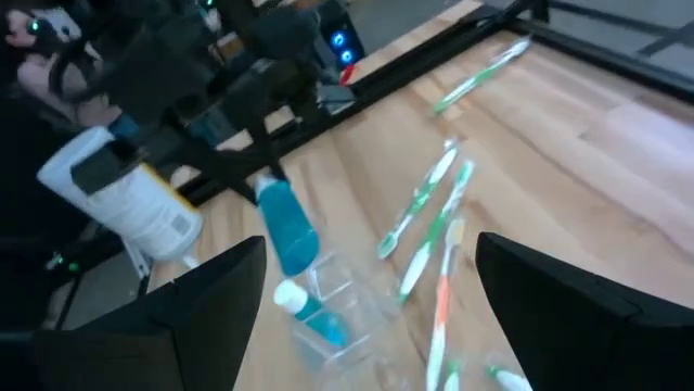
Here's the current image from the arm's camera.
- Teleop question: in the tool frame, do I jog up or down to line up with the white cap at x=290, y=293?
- You'd move down.
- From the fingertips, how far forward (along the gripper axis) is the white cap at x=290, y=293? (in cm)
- Looks like 15.9 cm.
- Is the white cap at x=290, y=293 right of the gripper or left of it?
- Left.
